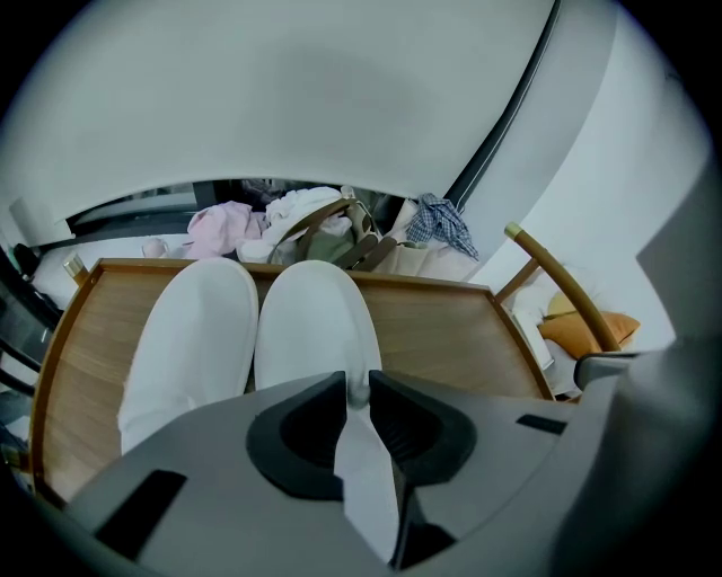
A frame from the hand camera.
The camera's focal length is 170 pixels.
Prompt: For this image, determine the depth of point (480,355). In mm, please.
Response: 187 mm

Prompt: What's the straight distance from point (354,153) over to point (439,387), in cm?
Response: 57.1 cm

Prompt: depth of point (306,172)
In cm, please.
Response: 43.4 cm

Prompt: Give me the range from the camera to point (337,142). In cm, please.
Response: 38.3 cm

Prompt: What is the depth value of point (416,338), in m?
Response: 0.180 m

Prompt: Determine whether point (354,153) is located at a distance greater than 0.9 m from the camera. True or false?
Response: false

